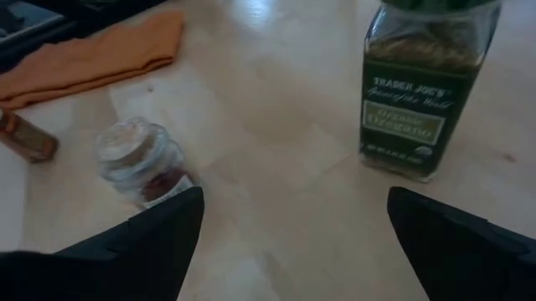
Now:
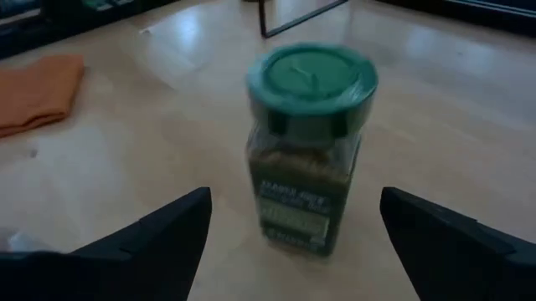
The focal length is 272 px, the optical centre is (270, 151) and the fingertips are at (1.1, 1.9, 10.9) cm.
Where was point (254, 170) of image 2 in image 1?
[368, 64]
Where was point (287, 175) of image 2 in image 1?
[407, 65]
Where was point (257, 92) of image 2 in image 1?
out of view
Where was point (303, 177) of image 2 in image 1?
[426, 64]
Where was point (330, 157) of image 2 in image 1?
[460, 40]
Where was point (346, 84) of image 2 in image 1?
out of view
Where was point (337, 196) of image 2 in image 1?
[463, 83]
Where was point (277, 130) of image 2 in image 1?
[407, 4]
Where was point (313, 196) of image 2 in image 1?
[432, 90]
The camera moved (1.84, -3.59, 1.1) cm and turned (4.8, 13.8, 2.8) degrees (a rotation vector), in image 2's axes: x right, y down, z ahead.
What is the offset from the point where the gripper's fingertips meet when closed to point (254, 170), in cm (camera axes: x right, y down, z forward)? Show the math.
Match in image 1: (368, 64)
Lens distortion: small
Without the rotation = (368, 64) rotated by (-4.8, -13.8, -2.8) degrees = (294, 90)
Shift in y = 90 − 170 = -80 px
Pixels from centre = 90 − 151 = -61 px
Depth = (focal length × move down − pixels from centre × move ahead) ÷ shift = (272 × (-3.59) − (-61) × 1.1) ÷ (-80) = (-976.48 − (-67.1)) ÷ (-80) = -909.38 ÷ (-80) = 11.4 cm
Right of the camera = (x − centre x) × depth ÷ focal length = (254 − 270) × 11.4 ÷ 272 = -0.7 cm
Down from the camera = (y − centre y) × depth ÷ focal length = (170 − 151) × 11.4 ÷ 272 = 0.8 cm
From the fingertips = (right, down, depth) − fingertips = (-0.7, 0.8, 11.4) − (1.1, 1.9, 10.9) = (-1.8, -1.1, 0.5) cm
Would the fingertips close on that exact spot? maybe
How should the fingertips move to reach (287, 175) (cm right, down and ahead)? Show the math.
Match in image 1: (407, 65)
Lens distortion: small
Without the rotation = (407, 65) rotated by (-4.8, -13.8, -2.8) degrees = (327, 91)
Shift in y = 91 − 175 = -84 px
Pixels from centre = 91 − 151 = -60 px
Depth = (focal length × move down − pixels from centre × move ahead) ÷ shift = (272 × (-3.59) − (-60) × 1.1) ÷ (-84) = (-976.48 − (-66)) ÷ (-84) = -910.48 ÷ (-84) = 10.8 cm
Right of the camera = (x − centre x) × depth ÷ focal length = (287 − 270) × 10.8 ÷ 272 = 0.7 cm
Down from the camera = (y − centre y) × depth ÷ focal length = (175 − 151) × 10.8 ÷ 272 = 1.0 cm
From the fingertips = (right, down, depth) − fingertips = (0.7, 1.0, 10.8) − (1.1, 1.9, 10.9) = (-0.4, -0.9, -0.1) cm
Would the fingertips close on that exact spot? yes
